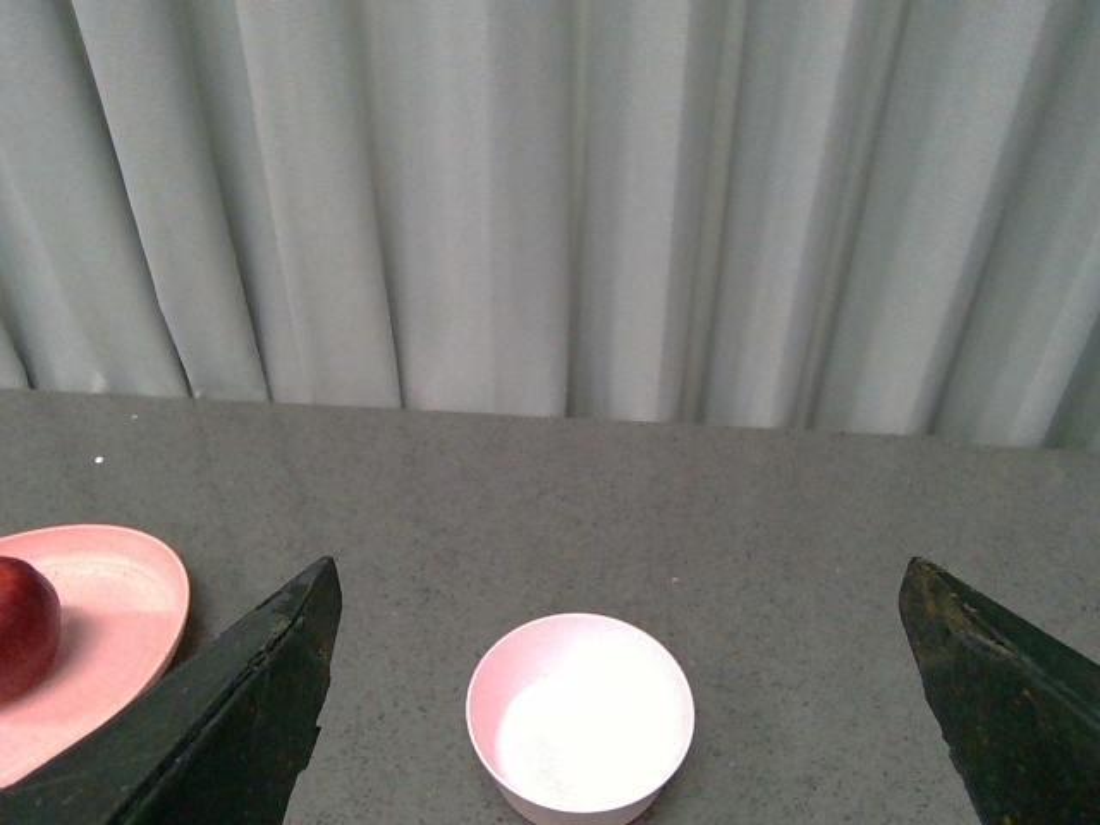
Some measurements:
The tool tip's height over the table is 29.6 cm.
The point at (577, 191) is 22.4 cm above the table.
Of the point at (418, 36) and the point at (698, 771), the point at (698, 771) is lower.
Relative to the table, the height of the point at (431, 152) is 26.0 cm.
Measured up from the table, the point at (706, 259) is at 15.9 cm.
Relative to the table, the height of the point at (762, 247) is 17.6 cm.
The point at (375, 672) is 0.0 cm above the table.
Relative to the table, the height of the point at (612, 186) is 23.0 cm.
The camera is 36.8 cm above the table.
